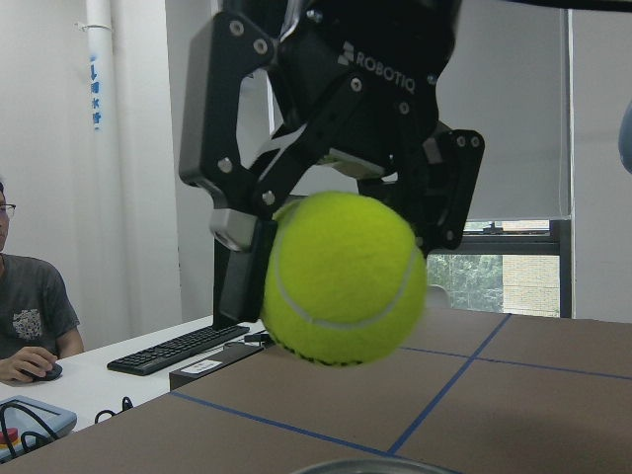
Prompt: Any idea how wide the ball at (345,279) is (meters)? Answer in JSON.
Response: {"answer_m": 0.078}

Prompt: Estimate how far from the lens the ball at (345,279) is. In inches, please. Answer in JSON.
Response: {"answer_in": 8.3}

